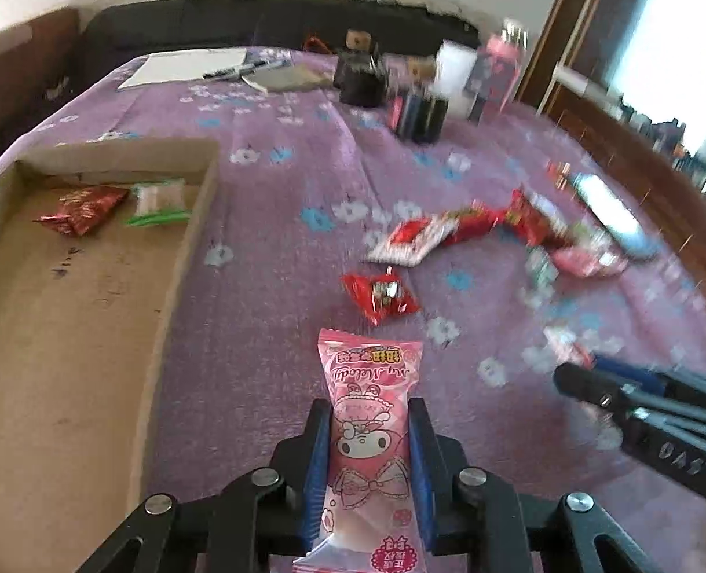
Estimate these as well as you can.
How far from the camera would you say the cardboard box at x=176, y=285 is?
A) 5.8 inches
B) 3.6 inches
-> A)
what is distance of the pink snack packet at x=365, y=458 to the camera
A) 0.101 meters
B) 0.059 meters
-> A)
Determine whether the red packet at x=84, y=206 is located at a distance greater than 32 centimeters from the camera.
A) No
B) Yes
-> A)
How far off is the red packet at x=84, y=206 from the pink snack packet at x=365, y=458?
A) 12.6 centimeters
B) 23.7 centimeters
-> B)
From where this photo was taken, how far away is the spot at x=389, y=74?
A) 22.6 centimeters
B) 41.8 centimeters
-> B)
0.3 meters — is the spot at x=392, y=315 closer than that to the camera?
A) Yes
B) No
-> A)
